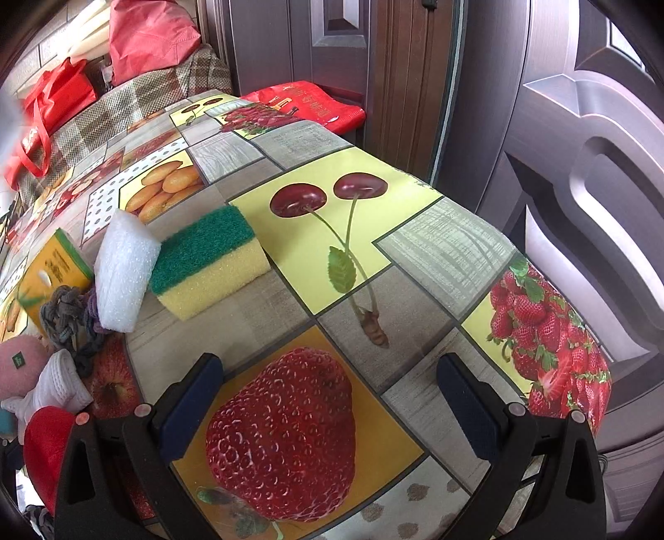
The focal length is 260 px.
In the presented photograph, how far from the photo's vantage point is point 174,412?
6.4 centimetres

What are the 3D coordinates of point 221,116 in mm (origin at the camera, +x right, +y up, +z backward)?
(-157, 239, -292)

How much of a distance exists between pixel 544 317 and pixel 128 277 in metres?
0.225

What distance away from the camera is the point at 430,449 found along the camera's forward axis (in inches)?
3.41

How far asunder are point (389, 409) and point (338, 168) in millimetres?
176

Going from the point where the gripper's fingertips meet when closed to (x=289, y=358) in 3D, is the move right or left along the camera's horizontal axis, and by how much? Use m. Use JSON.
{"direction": "left", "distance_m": 0.019}

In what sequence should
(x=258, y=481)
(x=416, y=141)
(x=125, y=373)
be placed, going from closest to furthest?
(x=258, y=481), (x=125, y=373), (x=416, y=141)

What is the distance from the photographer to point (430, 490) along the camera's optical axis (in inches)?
2.97

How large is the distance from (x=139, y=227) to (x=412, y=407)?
0.154 metres

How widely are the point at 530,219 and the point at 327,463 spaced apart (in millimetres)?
436

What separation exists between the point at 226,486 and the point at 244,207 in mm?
172

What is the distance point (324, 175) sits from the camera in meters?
0.189

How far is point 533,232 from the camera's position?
31.5 cm

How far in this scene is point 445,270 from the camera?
0.435 feet

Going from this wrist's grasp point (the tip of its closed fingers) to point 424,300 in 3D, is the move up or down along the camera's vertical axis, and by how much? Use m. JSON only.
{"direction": "up", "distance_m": 0.027}

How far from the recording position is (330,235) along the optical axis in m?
0.151

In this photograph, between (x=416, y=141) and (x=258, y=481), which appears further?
(x=416, y=141)

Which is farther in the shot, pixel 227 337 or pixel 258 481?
pixel 227 337

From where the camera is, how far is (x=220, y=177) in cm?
19.8

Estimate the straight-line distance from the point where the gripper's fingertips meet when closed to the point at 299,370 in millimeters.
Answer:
25

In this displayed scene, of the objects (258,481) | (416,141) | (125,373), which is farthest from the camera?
(416,141)

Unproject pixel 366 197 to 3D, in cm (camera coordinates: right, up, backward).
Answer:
(2.5, 5.7, -16.9)

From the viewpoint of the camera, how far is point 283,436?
9.3cm

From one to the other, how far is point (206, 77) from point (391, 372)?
0.764m

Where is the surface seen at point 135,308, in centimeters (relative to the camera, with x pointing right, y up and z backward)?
(-9.7, -1.4, -10.1)

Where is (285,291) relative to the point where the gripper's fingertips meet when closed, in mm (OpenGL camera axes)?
(-24, 31, -2)
